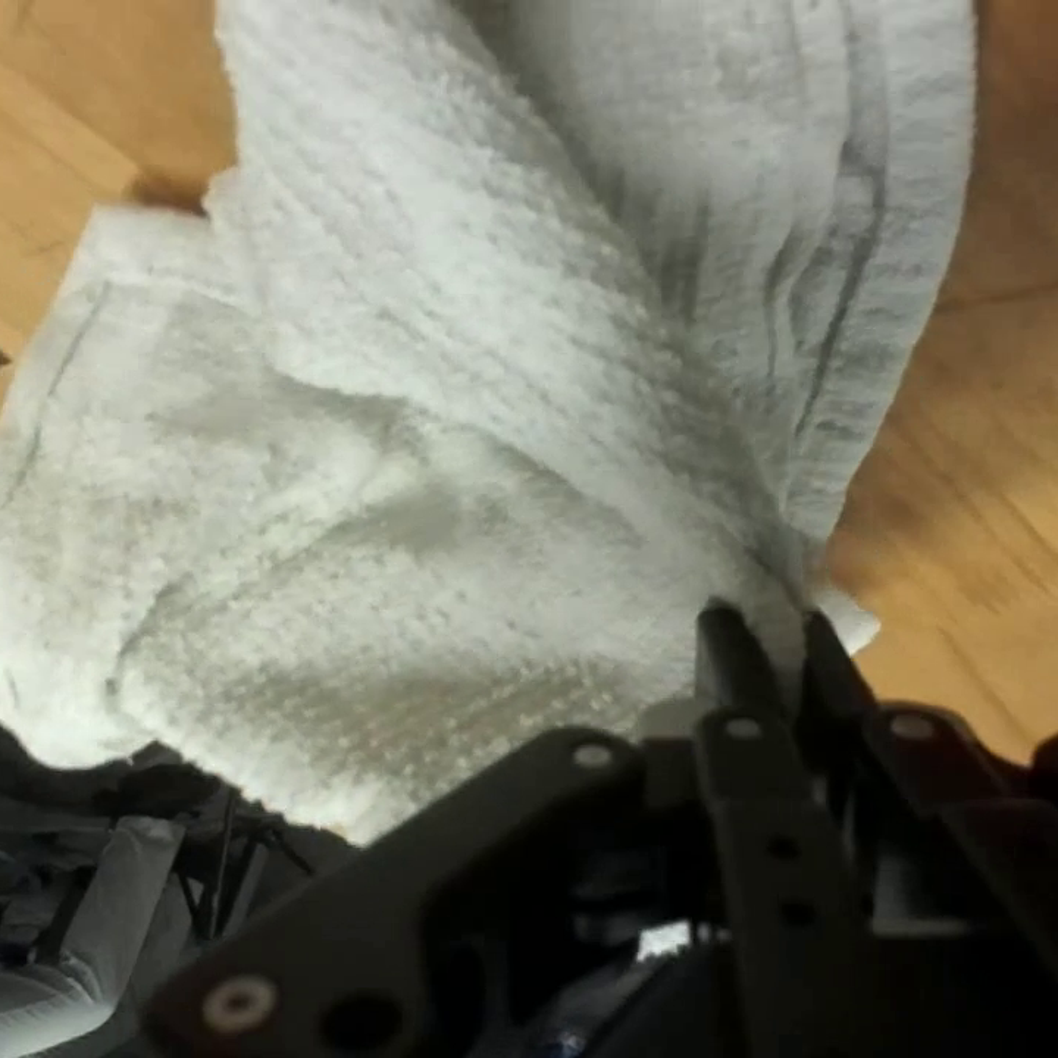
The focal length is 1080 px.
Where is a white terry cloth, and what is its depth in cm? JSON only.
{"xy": [269, 413], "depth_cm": 19.8}
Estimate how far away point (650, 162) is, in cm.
16.8
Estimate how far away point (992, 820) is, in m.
0.101
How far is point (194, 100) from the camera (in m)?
0.185
